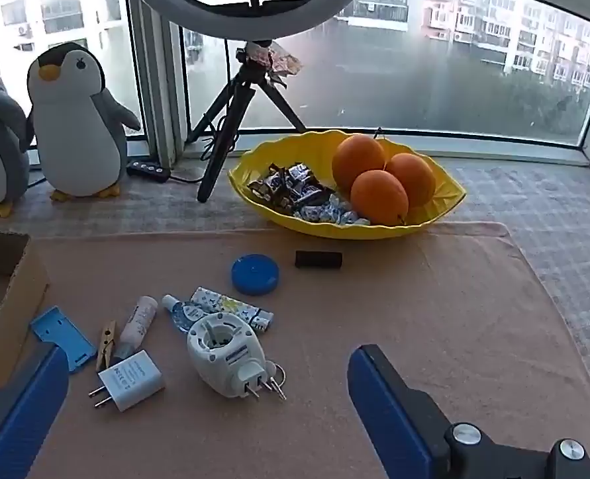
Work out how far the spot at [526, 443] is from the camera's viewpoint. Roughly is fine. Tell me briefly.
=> 304 mm or so.
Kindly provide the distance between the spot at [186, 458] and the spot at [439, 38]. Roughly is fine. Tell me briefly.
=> Just about 660 mm.
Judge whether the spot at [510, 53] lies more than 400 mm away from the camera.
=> Yes.
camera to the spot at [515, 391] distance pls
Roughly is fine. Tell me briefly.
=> The depth is 346 mm.
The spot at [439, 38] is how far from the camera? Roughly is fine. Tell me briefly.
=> It's roughly 579 mm from the lens.
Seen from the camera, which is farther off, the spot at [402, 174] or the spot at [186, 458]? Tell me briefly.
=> The spot at [402, 174] is more distant.
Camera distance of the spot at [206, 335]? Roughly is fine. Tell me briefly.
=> Estimated at 328 mm.
